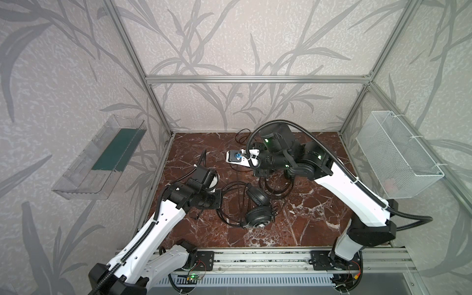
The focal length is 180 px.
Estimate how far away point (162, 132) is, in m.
1.199
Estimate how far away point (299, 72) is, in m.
0.961
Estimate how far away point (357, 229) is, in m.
0.455
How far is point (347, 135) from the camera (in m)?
1.236
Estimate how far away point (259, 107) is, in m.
1.135
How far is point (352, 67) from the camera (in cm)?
94.4
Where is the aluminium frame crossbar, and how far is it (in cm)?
(149, 78), 95.5 cm
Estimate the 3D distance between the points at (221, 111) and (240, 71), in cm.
29.2
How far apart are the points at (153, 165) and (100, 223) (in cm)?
42.6
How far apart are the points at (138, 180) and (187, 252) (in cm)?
51.1
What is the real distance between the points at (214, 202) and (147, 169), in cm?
58.9
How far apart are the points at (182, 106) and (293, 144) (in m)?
0.897
